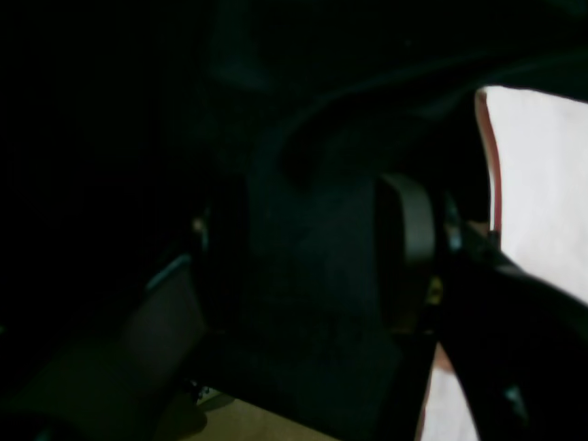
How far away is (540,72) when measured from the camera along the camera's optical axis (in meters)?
0.17

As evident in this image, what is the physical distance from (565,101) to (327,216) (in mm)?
132

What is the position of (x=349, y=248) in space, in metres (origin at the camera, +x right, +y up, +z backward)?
(0.031, -0.016, -0.207)

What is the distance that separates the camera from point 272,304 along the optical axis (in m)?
0.22

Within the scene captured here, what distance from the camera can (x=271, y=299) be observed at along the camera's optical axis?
0.728 feet

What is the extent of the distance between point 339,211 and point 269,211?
0.04 meters

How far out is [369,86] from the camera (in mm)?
197

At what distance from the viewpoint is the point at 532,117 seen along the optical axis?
175 mm

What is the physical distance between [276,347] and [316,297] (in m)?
0.04

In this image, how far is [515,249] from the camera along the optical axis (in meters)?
0.18

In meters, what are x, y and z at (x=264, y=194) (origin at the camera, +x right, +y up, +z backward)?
(-0.017, 0.016, -0.223)

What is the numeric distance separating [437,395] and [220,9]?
8.41 inches

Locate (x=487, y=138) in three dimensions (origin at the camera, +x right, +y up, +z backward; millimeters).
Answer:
(100, 42, -184)

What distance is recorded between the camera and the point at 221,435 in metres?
1.09

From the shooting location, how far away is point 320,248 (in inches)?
8.36

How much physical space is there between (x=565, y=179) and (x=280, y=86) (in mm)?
151

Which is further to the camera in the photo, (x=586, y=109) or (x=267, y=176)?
(x=267, y=176)

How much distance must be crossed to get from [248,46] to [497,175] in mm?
143

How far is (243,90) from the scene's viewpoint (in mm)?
201
